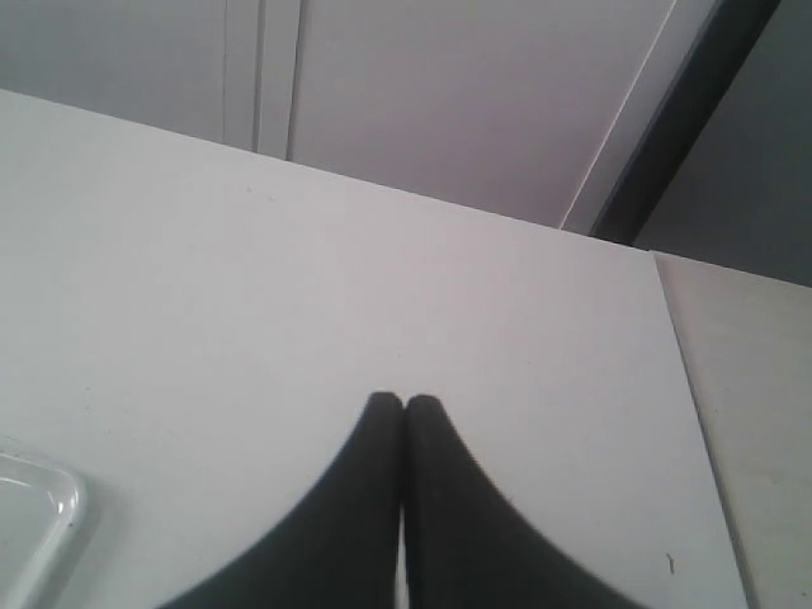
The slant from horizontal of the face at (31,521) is 4°.
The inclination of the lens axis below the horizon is 43°.
